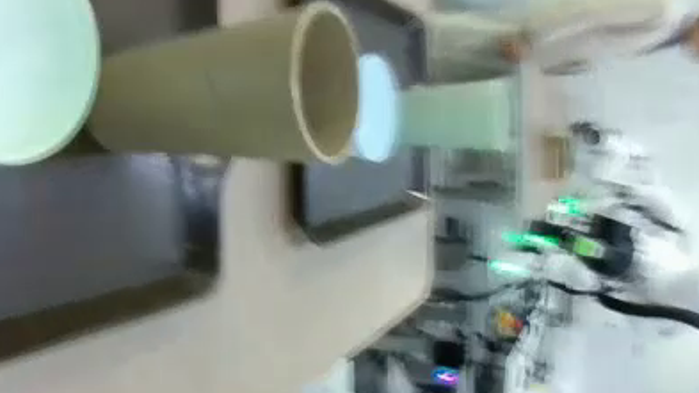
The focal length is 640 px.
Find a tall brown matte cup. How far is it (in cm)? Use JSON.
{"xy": [265, 88], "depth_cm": 33.4}
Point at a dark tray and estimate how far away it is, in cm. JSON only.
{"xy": [340, 200], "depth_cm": 76.6}
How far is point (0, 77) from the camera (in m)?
0.31
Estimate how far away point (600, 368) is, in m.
2.31
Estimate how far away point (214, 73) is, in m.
0.35
